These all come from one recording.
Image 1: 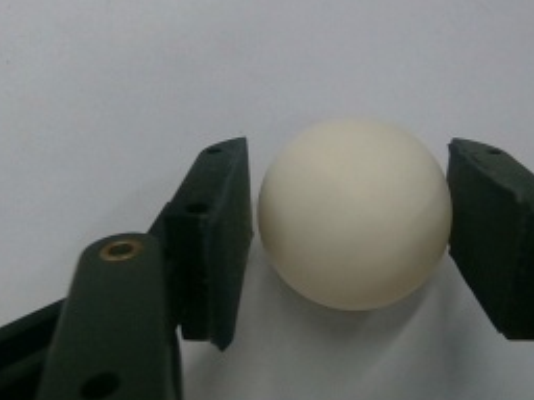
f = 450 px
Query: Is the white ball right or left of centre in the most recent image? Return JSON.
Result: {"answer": "right"}
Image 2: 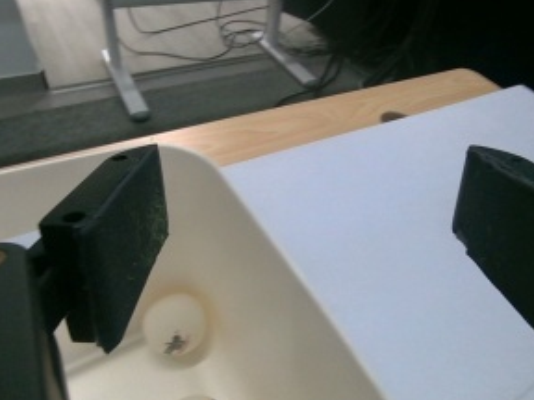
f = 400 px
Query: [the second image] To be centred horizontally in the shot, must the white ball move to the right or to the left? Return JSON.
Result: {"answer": "right"}
